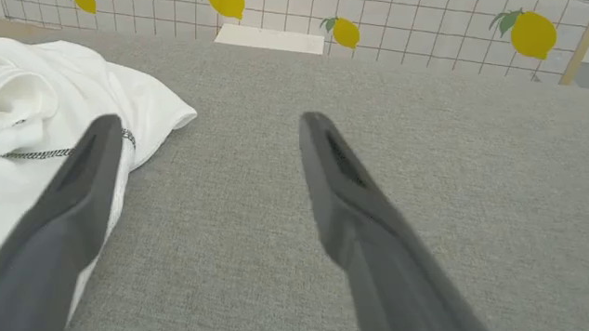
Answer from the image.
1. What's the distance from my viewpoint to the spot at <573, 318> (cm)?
26.3 cm
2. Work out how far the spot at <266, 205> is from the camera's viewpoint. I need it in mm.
286 mm
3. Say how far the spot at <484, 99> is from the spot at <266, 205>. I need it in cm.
23.0 cm
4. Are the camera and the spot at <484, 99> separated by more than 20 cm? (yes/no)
yes
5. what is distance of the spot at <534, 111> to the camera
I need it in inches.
16.2 in
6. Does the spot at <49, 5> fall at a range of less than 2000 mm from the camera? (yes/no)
yes
